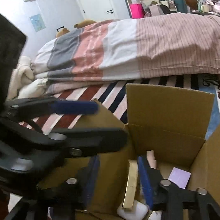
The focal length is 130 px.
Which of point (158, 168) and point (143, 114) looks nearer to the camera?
point (143, 114)

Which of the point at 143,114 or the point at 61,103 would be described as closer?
the point at 61,103

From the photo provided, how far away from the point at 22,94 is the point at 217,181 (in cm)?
90.8

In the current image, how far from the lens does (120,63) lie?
1.560 ft

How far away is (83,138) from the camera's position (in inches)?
3.03

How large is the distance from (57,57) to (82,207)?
0.747 metres

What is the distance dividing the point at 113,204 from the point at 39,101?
0.211 meters

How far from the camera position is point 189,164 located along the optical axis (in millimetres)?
201

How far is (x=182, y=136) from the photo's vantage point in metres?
0.174

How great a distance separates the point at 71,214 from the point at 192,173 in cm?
21.7

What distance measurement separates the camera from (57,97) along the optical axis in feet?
2.089

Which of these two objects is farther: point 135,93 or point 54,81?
point 54,81

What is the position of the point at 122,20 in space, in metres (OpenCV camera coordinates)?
(0.060, -0.486, 0.563)

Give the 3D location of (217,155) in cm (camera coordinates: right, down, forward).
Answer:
(12.4, 4.8, 10.0)

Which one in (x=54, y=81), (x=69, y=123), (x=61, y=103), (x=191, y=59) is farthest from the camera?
(x=54, y=81)

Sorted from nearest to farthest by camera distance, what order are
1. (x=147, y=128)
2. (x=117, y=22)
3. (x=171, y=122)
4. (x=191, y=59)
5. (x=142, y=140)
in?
(x=171, y=122), (x=147, y=128), (x=142, y=140), (x=191, y=59), (x=117, y=22)

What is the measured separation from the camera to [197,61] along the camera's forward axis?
1.096 ft

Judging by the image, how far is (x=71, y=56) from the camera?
1.935ft

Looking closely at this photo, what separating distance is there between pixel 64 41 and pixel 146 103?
698 mm

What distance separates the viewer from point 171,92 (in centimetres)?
15.8

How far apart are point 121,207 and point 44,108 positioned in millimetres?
204

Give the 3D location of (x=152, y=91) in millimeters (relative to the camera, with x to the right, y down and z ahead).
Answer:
(59, -27, 172)

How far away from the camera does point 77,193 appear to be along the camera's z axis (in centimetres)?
6.2
